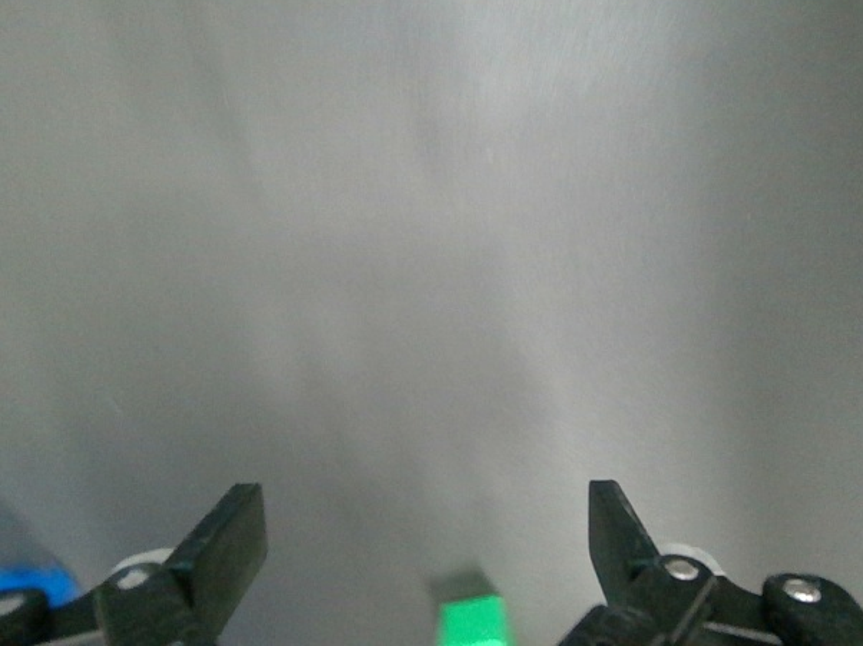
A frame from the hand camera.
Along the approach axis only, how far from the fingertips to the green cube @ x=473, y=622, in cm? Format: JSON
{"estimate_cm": 14.8}
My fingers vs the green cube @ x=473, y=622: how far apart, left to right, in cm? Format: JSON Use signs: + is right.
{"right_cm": 1.6}
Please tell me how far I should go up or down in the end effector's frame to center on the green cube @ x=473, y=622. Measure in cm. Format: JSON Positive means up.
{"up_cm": -13.5}
